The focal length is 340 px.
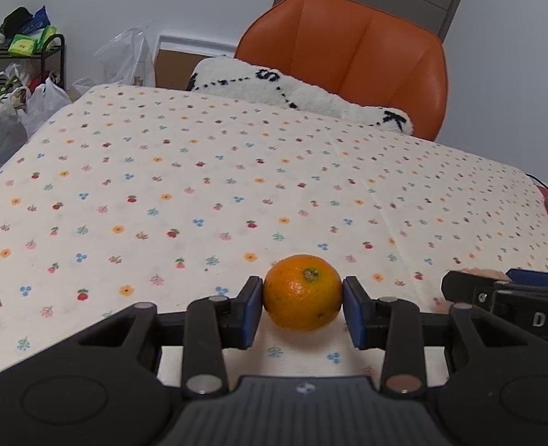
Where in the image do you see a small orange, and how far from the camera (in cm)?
(302,292), 14.2 cm

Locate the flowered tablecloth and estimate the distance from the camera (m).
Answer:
[171,195], 0.244 m

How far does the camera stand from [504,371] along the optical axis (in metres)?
0.05

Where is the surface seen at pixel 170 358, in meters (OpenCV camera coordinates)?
(-0.052, 0.067, 0.154)

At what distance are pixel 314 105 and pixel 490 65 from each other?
104.6cm

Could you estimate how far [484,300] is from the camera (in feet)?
0.48

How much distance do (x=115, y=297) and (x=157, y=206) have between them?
8.1 cm

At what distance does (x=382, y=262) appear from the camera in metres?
0.24

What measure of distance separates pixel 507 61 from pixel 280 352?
144.6 cm

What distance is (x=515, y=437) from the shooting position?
0.124ft

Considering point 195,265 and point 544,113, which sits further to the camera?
point 544,113

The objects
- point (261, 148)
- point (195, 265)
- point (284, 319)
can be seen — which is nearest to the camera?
point (284, 319)

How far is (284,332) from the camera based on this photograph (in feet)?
0.60

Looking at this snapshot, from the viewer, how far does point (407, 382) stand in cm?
6.1

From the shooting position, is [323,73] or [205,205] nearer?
[205,205]

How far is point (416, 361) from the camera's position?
6.8cm

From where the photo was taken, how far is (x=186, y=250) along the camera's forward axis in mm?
210

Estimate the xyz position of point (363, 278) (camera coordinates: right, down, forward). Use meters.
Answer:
(0.061, 0.038, 0.227)

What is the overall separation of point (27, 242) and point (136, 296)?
0.09 metres
